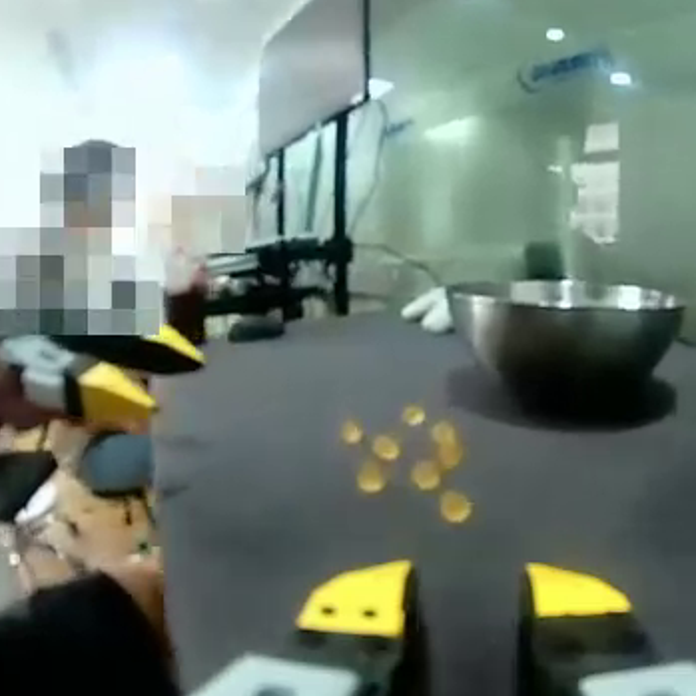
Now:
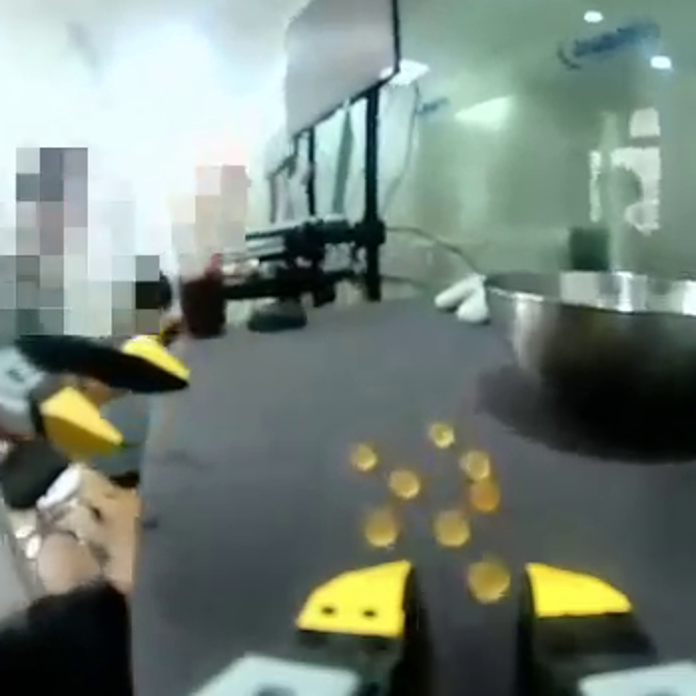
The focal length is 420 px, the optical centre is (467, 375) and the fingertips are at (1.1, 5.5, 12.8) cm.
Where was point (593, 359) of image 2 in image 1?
[541, 352]
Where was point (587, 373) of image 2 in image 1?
[536, 366]
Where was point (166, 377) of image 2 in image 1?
[185, 361]
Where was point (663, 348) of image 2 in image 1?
[597, 339]
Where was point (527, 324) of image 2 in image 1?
[483, 322]
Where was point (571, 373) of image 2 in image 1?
[523, 367]
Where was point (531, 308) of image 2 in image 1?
[485, 308]
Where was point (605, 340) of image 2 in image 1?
[549, 334]
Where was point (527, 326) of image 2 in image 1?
[483, 324]
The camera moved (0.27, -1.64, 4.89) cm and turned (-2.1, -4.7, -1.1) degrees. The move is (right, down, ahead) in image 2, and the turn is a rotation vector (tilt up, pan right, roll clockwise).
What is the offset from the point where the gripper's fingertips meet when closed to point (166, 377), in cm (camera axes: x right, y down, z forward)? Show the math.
In image 1: (185, 361)
Lens distortion: large, but it mostly cancels out here
With the camera's turn undone = (185, 361) rotated by (2.1, 4.7, 1.1) degrees = (232, 342)
Shift in x = 232 − 166 = 66 px
Pixels from centre = 232 − 467 = -235 px
Depth = (focal length × move right − pixels from centre × move ahead) ÷ shift = (420 × 0.27 − (-235) × 4.89) ÷ 66 = (113.4 − (-1149.15)) ÷ 66 = 1262.55 ÷ 66 = 19.1 cm
Right of the camera ≈ -16.9 cm
Down from the camera ≈ 0.1 cm
From the fingertips = (right, down, depth) − fingertips = (-16.9, 0.1, 19.1) − (1.1, 5.5, 12.8) = (-18.0, -5.4, 6.3) cm
Between the fingers? no
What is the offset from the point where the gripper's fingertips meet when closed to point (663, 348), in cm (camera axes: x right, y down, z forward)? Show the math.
In image 1: (597, 339)
Lens distortion: too large to triangulate
Estimated depth ≈ 19.2 cm
Right of the camera ≈ 9.7 cm
Down from the camera ≈ -1.4 cm
From the fingertips = (right, down, depth) − fingertips = (9.7, -1.4, 19.2) − (1.1, 5.5, 12.8) = (8.6, -6.9, 6.4) cm
Between the fingers? no
